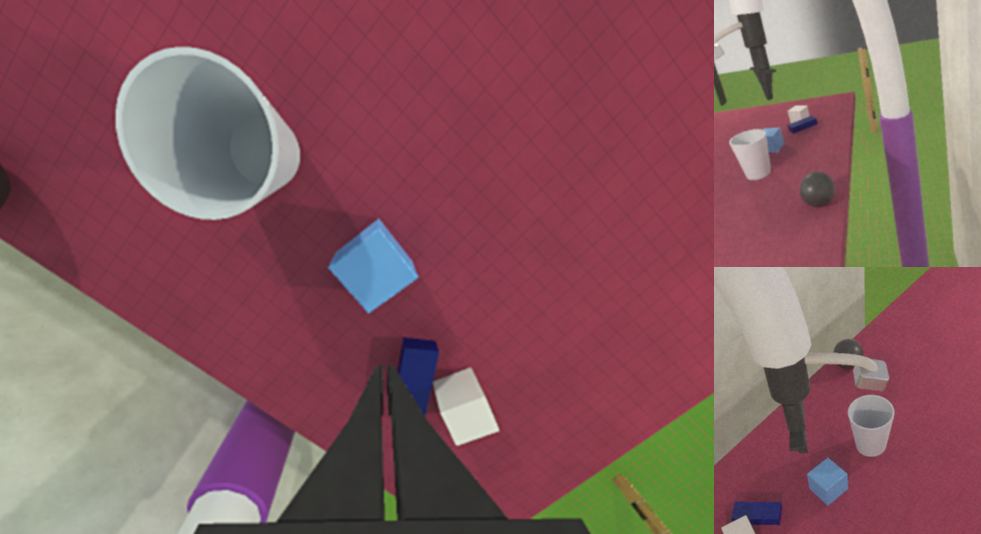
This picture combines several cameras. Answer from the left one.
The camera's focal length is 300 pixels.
**Question:** How far from the tips of my gripper is the cube seen at (x=372, y=267)? Round it. Use a full sentence.
**Answer:** From the fingertips, the distance to the cube seen at (x=372, y=267) comes to 3 inches.

**Question:** does the gripper's pointing line pass within 1.4 inches of the block seen at (x=417, y=368)
Return a boolean.
**Answer:** false

**Question:** Under 20 inches from my fingertips to the cup seen at (x=202, y=134)? Return a boolean.
**Answer:** true

**Question:** How far must the jaws travel forward to reach the level of the block seen at (x=417, y=368)? Round it. Use a full sentence.
**Answer:** Ignoring sideways offset, the block seen at (x=417, y=368) is ahead of the fingertips along the tool axis by 4 inches.

